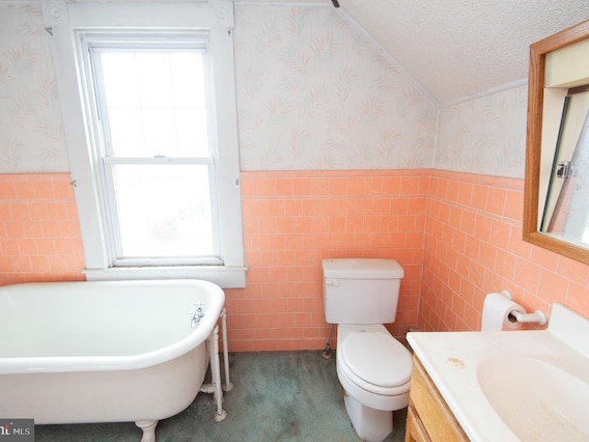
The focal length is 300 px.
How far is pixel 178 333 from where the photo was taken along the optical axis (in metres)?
1.86

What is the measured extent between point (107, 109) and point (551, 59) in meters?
2.17

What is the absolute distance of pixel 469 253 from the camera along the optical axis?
1530mm

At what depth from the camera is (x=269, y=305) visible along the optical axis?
2.05 meters

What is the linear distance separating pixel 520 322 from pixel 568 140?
670mm

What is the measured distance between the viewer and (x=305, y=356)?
2088mm

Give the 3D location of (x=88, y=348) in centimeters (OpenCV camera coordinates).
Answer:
(-130, 80, 186)

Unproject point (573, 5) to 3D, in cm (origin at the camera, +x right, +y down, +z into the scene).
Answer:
(72, -56, 76)

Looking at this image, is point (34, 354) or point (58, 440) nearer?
point (58, 440)

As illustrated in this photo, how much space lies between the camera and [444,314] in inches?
69.4

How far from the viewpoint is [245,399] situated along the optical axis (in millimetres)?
1752

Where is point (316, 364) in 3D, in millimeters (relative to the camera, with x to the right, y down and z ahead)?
(152, 978, 2012)

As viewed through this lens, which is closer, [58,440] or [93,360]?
[93,360]

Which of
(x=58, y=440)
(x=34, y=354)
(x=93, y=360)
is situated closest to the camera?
(x=93, y=360)

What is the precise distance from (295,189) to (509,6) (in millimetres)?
1264

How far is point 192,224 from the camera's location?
2.04 meters

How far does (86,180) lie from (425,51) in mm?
2037

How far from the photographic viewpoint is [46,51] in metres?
1.66

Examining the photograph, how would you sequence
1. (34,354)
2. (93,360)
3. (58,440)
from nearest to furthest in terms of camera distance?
(93,360) < (58,440) < (34,354)

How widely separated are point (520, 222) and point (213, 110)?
5.60ft

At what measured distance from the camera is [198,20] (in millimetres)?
1639

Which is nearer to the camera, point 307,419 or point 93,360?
point 93,360

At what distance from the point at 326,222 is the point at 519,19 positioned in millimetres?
1299
